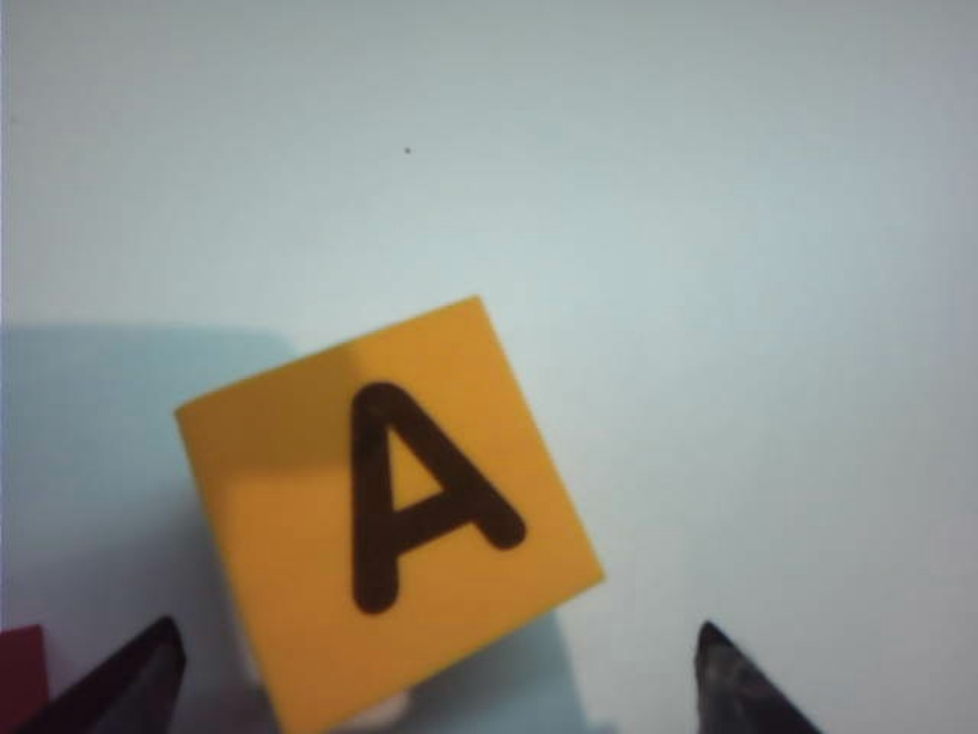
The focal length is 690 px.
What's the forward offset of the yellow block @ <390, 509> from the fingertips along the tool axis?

9 millimetres

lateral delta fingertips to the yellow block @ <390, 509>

left 6 millimetres

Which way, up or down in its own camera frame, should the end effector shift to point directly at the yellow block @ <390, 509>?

up

